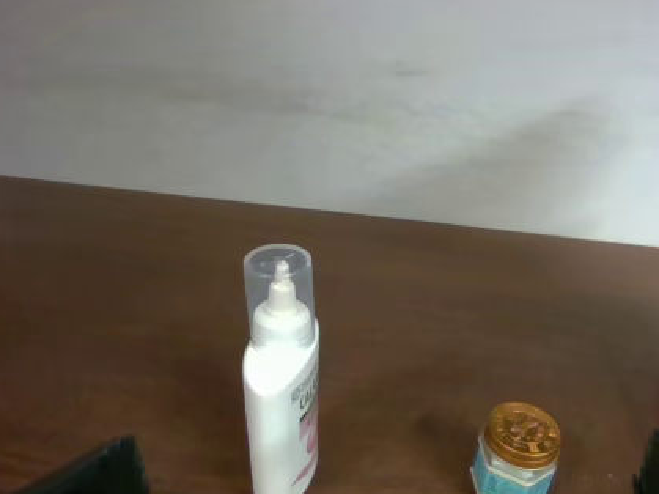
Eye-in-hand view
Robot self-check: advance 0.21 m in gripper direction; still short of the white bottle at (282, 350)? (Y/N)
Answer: N
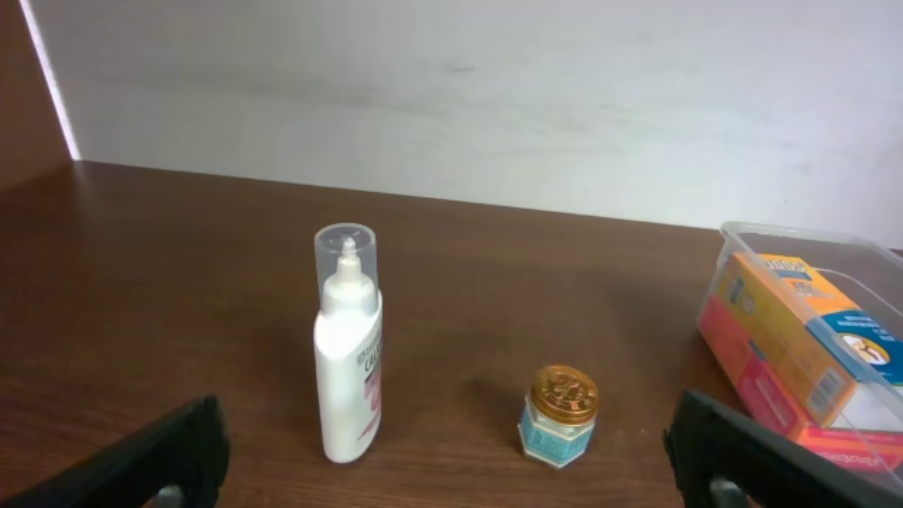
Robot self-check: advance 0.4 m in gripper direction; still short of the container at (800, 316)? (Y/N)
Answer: N
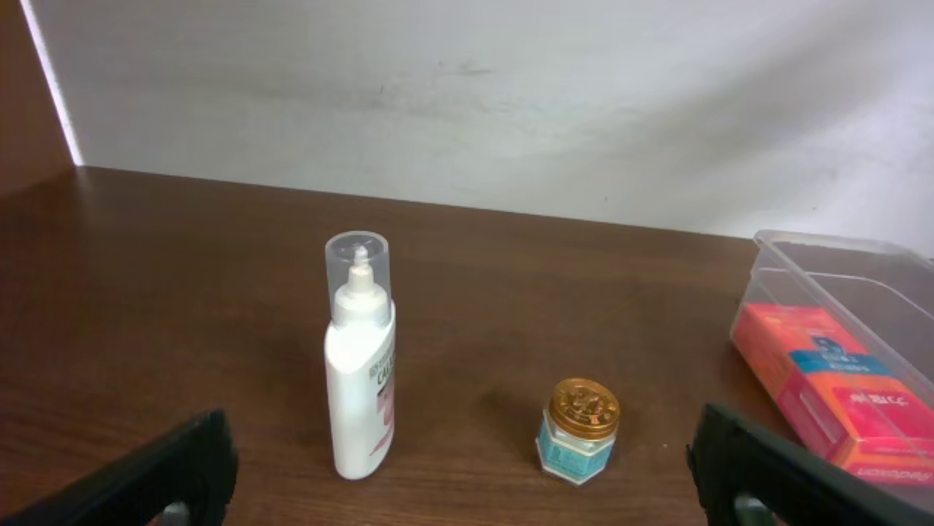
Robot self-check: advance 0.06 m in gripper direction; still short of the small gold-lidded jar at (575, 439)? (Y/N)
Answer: Y
